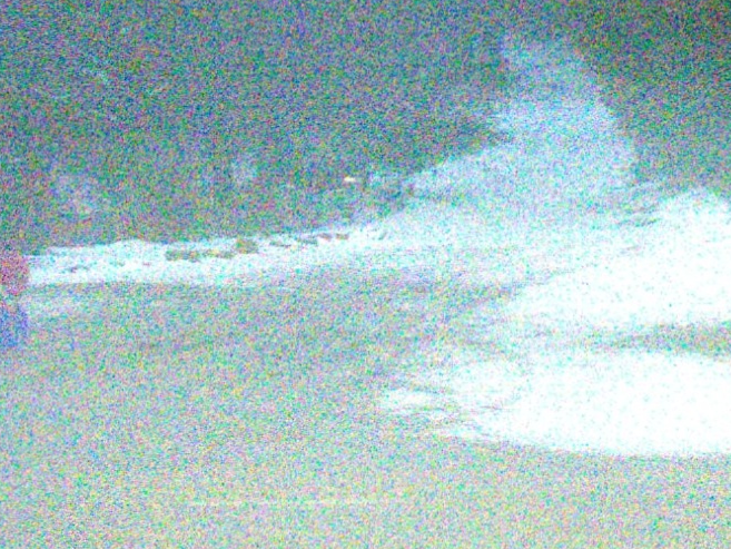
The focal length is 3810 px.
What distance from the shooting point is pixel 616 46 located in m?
43.1

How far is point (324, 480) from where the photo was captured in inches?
796

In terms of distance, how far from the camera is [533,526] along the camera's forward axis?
57.9 feet

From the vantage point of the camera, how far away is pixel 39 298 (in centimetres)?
3977

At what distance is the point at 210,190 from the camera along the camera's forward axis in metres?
76.8

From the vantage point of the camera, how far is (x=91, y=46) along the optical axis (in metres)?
73.6

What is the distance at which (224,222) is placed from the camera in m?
76.8

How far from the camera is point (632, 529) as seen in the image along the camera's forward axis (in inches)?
659

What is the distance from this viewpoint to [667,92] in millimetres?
41329
